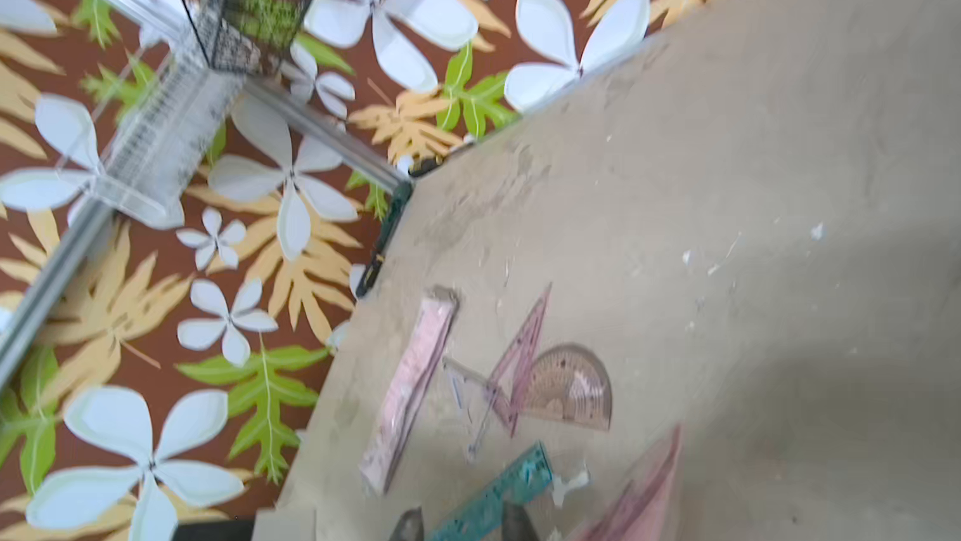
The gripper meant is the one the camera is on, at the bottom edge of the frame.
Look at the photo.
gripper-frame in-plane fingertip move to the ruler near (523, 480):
0.047 meters right, 0.176 meters down
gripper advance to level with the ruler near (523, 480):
0.167 meters
